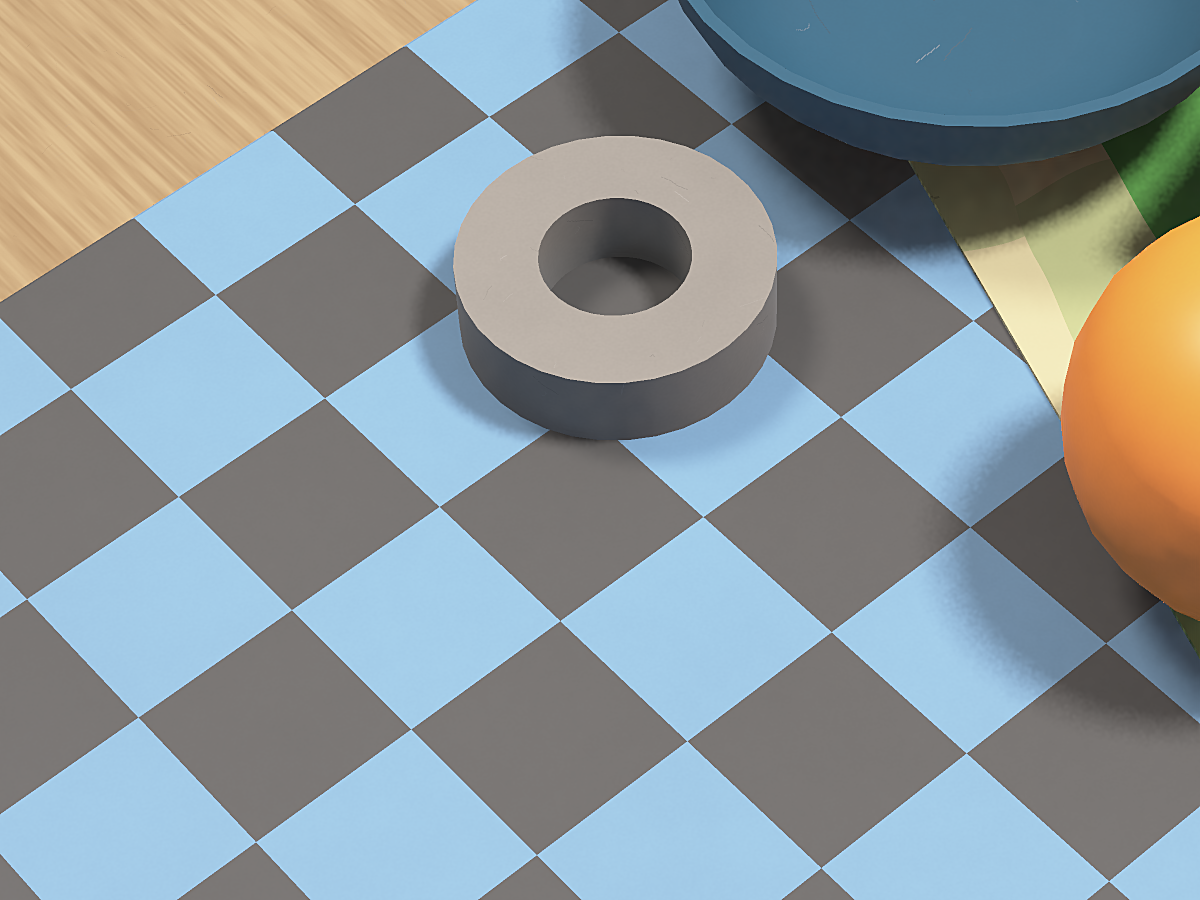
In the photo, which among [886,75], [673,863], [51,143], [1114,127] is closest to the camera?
[673,863]

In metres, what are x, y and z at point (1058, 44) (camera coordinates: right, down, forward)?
(0.102, -0.090, 0.788)

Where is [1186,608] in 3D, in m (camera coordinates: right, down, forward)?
(0.111, 0.030, 0.671)

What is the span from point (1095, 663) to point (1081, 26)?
167mm

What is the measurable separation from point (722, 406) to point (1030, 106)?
104mm

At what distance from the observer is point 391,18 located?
2.078 metres

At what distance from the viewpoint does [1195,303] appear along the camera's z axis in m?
0.652

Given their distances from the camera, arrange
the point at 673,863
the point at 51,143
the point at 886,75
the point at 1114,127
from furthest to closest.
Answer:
the point at 51,143 → the point at 886,75 → the point at 1114,127 → the point at 673,863

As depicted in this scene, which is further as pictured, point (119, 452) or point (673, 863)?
point (119, 452)

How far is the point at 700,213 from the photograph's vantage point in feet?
2.439

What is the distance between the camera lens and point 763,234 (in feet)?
2.425

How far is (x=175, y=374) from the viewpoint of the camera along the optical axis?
29.41 inches

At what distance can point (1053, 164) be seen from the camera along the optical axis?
2.533 ft

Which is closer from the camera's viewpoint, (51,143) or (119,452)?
(119,452)

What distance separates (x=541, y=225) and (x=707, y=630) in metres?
0.098

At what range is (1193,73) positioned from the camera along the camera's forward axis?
0.734 m

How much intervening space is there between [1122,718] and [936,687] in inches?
1.43

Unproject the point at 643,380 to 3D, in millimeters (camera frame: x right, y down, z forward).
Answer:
(9, -14, 717)

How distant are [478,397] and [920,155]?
4.12 inches

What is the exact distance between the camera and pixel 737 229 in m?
0.740

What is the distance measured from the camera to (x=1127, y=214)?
76.2cm

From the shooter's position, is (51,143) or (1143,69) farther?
(51,143)

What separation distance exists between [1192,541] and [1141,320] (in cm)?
4.2
